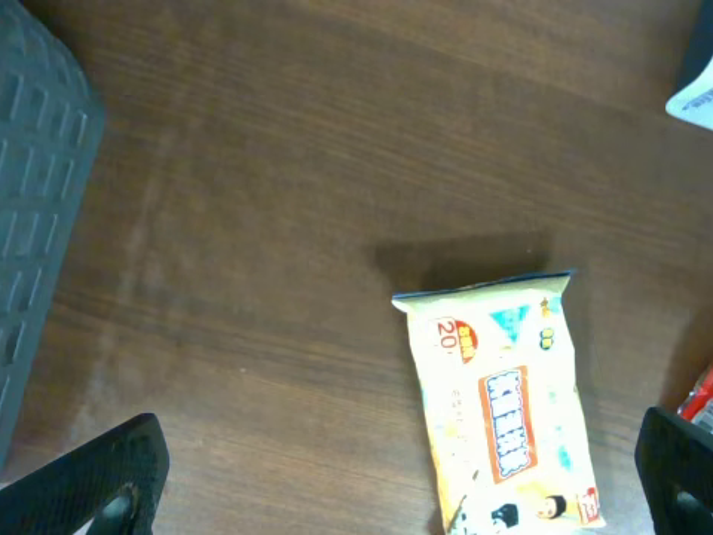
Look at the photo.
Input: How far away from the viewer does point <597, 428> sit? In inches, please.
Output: Approximately 14.8 inches.
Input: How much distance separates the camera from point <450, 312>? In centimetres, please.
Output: The camera is 33.5 centimetres from point <450, 312>.
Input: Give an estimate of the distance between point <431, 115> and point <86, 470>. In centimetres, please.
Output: Around 34.4 centimetres.
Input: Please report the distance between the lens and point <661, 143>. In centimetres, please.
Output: The camera is 36.8 centimetres from point <661, 143>.
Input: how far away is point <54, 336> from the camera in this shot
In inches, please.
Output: About 14.9 inches from the camera.
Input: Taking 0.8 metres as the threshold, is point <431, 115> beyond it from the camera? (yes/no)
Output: no
